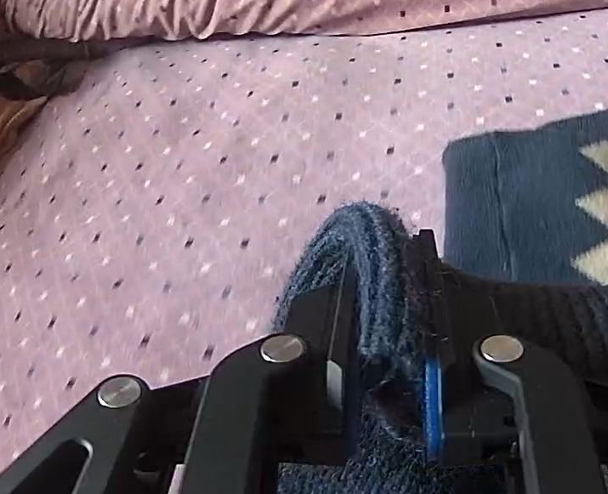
Pixel (44, 123) is at a depth of 67.7 centimetres.
Of the two, pixel (247, 66) and pixel (479, 46), the one nearest the camera is pixel (479, 46).
Taking depth into account, pixel (479, 46) and pixel (453, 422) are 50.7 centimetres apart.
Comparing how far pixel (164, 377) and pixel (84, 115) are from the camera, the farther is pixel (84, 115).
Pixel (453, 422) appears at a camera distance of 7.4 centimetres.
Pixel (319, 186) appears at a camera distance of 43.7 centimetres.
